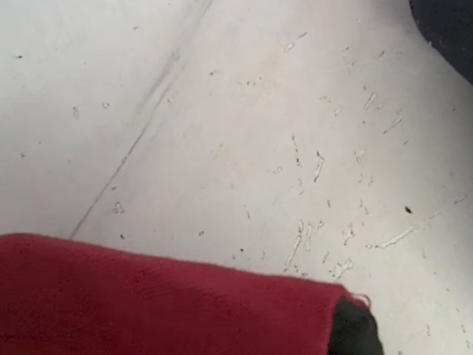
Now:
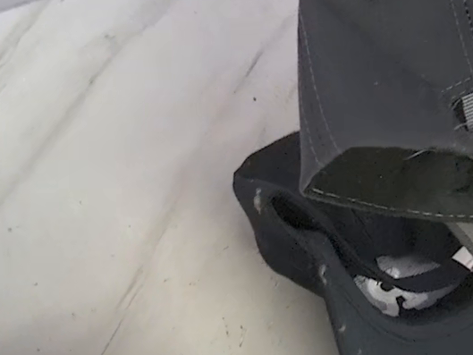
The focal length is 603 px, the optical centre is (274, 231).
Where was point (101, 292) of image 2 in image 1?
[118, 80]
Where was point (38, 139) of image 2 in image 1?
out of view
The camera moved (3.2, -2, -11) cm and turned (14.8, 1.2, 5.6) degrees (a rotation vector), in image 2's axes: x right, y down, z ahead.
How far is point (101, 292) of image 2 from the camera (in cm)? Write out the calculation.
Same point in image 1: (118, 80)
Lens distortion: small, but non-square pixels can throw off triangulation
Estimated depth ≈ 34.5 cm
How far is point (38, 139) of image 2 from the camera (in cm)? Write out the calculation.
Same point in image 1: out of view, so can't triangulate
Estimated depth ≈ 38.4 cm
